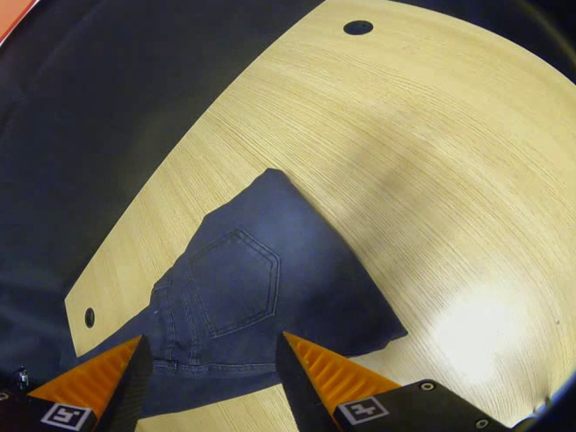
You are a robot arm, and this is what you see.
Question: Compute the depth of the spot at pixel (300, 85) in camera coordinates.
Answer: Estimated at 395 mm.

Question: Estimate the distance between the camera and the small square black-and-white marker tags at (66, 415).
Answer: 44 mm or so.

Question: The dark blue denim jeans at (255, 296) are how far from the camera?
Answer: Depth: 280 mm.

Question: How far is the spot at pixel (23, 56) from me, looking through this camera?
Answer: 172 mm, roughly.

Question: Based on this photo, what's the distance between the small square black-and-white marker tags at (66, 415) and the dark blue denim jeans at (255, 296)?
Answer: Close to 239 mm.

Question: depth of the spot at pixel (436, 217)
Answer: I'd estimate 255 mm.

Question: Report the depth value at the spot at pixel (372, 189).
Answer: The spot at pixel (372, 189) sits about 298 mm away.

